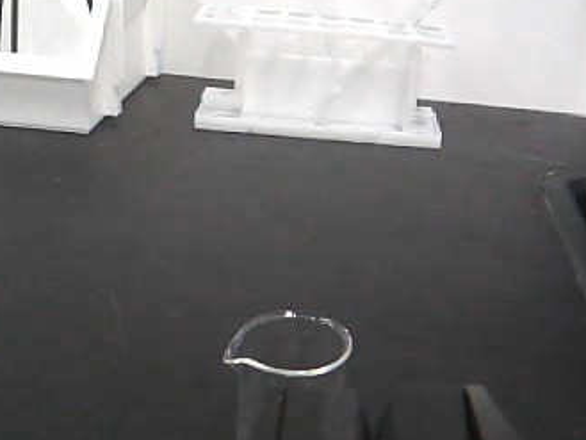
Between point (x=398, y=214) and point (x=319, y=355), the one that comes first in depth is point (x=319, y=355).
Between point (x=227, y=109) and point (x=560, y=412), the one that comes first in depth is point (x=560, y=412).
Between point (x=282, y=54) and point (x=248, y=417), the one that comes first in depth is point (x=248, y=417).
Taking depth into account, point (x=282, y=54) and point (x=398, y=214) are 8.5 inches apart.
From the lens, point (x=225, y=45) is about 36.5 inches away.
